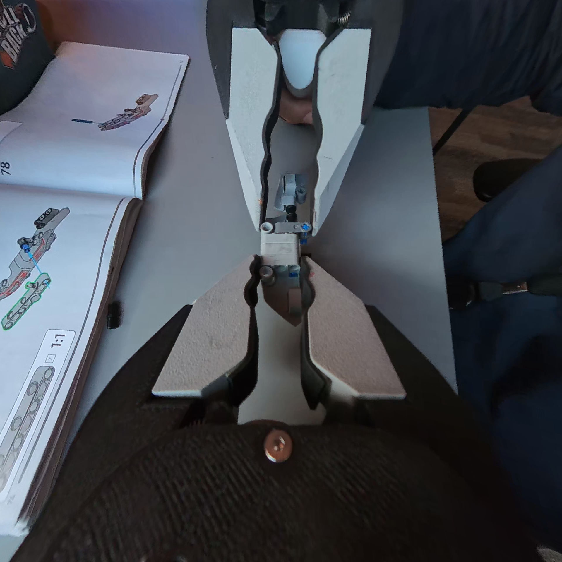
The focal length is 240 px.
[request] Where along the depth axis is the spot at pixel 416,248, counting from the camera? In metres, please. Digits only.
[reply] 0.191
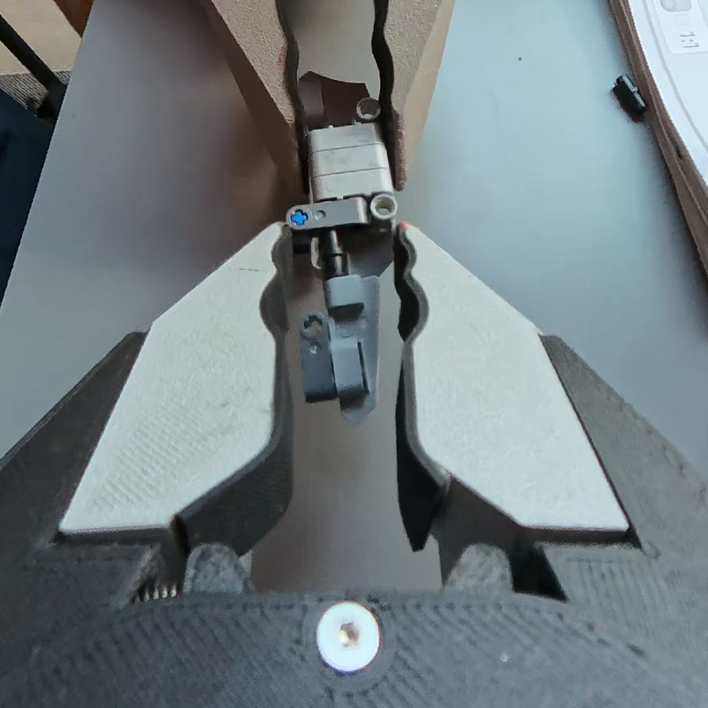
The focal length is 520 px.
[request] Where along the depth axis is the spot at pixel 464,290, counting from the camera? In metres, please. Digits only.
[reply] 0.106
